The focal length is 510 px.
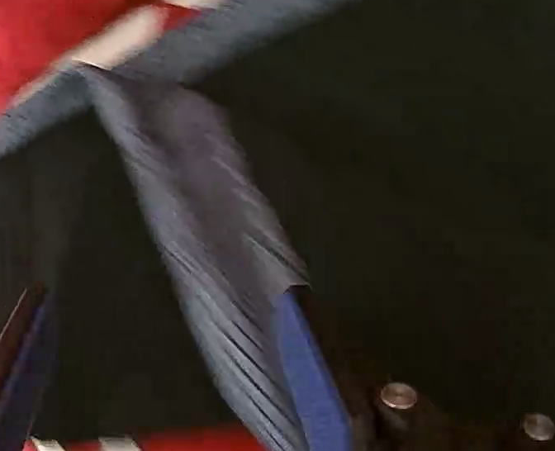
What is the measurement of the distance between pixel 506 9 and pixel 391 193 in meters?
0.074

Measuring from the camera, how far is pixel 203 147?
0.173m

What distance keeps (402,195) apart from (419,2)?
62 millimetres

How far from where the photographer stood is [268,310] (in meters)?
0.148

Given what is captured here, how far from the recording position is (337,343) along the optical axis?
0.303 feet

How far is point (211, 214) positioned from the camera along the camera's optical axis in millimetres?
161

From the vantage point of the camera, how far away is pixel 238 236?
0.157m

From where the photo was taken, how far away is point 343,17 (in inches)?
6.27

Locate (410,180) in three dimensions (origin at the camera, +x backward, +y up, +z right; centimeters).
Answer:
(-14.9, 1.2, 4.0)

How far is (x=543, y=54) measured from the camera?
0.466 feet

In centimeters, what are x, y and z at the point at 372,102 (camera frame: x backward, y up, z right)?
(-15.3, 3.7, 3.0)

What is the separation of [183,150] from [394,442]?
12.8 cm

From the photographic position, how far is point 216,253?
15.5cm

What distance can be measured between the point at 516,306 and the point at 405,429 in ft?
0.266

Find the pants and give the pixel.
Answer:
(548,120)
